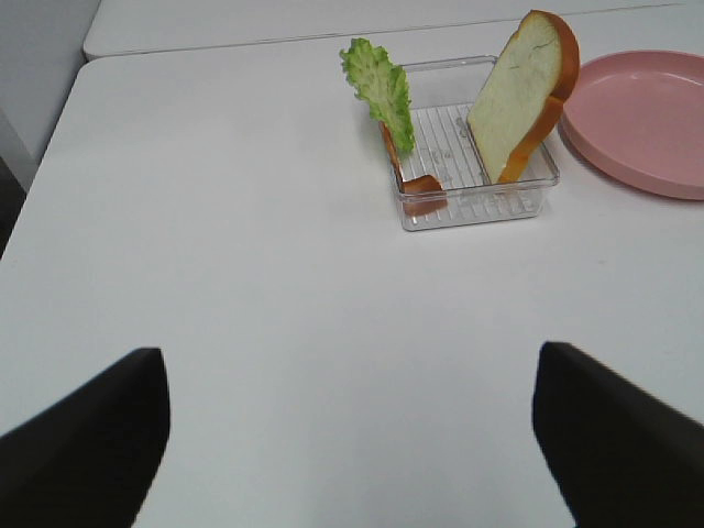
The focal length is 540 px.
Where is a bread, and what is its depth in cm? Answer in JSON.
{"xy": [517, 109], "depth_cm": 47.1}
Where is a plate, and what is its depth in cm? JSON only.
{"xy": [634, 109], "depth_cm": 56.4}
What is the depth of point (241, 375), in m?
0.390
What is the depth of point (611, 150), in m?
0.524
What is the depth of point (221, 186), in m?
0.521
